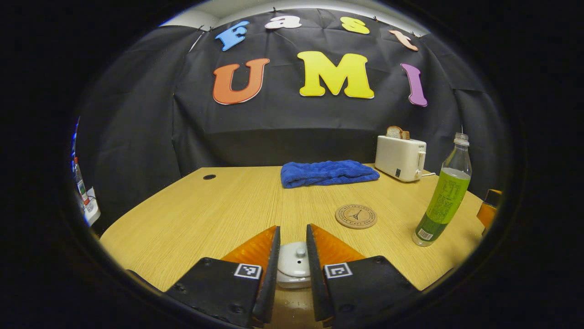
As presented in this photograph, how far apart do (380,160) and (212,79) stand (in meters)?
0.890

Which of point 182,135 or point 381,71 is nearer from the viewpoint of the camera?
point 381,71

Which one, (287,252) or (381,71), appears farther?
(381,71)

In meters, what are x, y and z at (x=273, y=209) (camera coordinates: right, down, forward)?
(-0.039, 0.102, 0.303)

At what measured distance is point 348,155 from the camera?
58.5 centimetres

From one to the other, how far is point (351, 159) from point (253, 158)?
16.82 inches

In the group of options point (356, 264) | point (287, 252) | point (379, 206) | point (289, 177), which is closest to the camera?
point (356, 264)

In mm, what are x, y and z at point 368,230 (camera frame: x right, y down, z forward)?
(137, 125, 210)

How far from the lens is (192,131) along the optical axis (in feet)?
1.962

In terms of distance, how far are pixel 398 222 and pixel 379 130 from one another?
47.3 cm

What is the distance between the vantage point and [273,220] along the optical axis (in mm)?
263

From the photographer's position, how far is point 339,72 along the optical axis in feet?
1.594

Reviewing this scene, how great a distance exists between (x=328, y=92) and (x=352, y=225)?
56.2 cm

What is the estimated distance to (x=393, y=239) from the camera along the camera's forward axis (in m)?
0.173

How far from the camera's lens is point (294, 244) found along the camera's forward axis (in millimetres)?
122

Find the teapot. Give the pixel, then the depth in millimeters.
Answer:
[293, 270], 91 millimeters

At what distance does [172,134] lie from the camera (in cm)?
56.9

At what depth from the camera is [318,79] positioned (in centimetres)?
51.0
